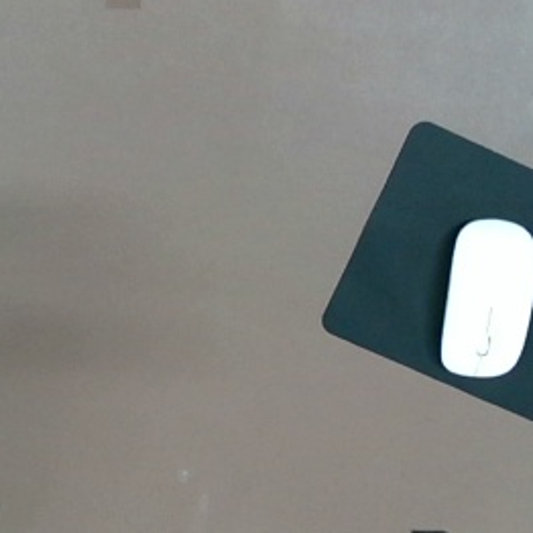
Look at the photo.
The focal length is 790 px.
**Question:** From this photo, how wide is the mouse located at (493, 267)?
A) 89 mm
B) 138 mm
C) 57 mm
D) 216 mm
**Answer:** C

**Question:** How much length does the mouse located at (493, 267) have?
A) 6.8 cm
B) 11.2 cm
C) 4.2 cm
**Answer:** B

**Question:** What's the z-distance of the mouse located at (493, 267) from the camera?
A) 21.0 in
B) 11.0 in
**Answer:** A

